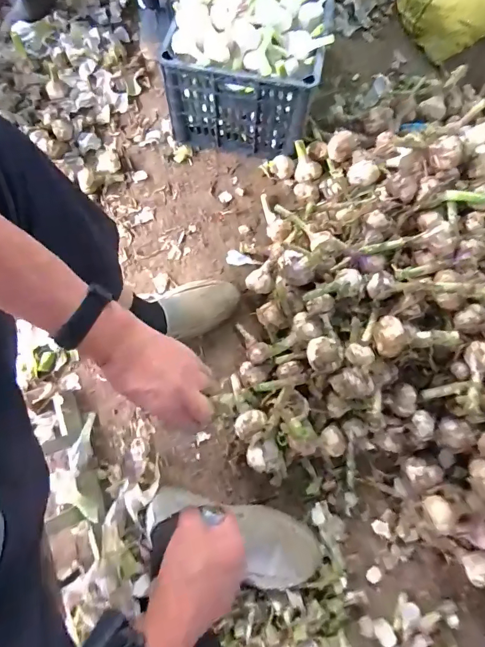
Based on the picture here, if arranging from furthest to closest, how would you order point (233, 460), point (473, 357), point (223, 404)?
point (233, 460), point (473, 357), point (223, 404)

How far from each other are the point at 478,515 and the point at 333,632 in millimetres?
280

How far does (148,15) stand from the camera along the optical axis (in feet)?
2.92

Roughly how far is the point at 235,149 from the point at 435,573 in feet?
2.88

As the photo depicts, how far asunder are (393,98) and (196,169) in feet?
1.67

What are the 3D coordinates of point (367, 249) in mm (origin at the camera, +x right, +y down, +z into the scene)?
(218, -137, 669)

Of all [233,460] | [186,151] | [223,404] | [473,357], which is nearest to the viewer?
[223,404]

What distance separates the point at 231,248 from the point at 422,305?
0.38 m

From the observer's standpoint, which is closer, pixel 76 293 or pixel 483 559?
pixel 76 293

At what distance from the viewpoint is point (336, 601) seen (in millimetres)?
691

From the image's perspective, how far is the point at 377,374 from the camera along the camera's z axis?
2.168 ft

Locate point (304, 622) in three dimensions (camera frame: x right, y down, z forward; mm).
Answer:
(91, 431, 672)

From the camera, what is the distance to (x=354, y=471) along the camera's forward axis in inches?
28.72

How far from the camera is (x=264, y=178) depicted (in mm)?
843

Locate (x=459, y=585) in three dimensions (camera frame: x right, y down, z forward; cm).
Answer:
(34.2, 39.9, 70.6)

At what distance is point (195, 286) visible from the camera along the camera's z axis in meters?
0.75

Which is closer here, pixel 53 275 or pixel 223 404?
pixel 53 275

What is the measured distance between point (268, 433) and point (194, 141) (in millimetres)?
641

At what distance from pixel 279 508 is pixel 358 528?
137 mm

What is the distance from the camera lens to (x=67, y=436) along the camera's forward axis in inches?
27.79

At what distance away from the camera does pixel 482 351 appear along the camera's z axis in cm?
62.3

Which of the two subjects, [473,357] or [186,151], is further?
[186,151]

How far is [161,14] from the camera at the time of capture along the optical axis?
2.898 ft
